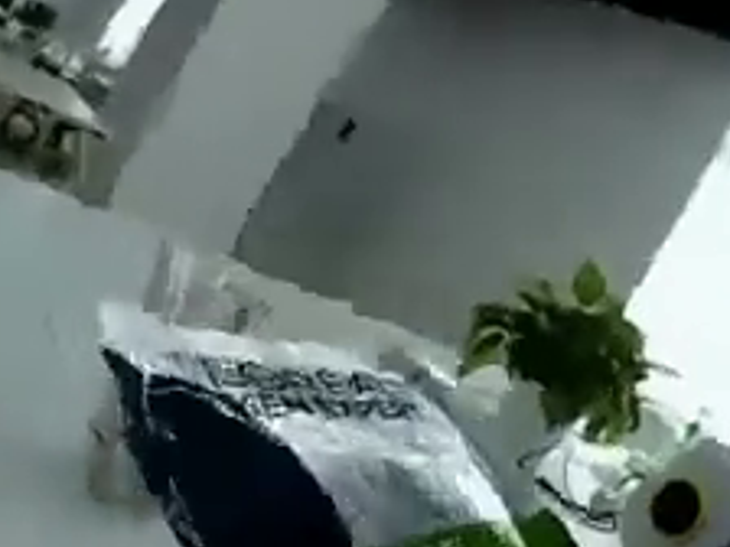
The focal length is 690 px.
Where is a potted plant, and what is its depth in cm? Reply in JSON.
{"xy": [571, 343], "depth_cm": 117.8}
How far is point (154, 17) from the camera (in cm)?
289.8
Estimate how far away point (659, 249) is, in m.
2.517
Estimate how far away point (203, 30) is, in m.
2.571
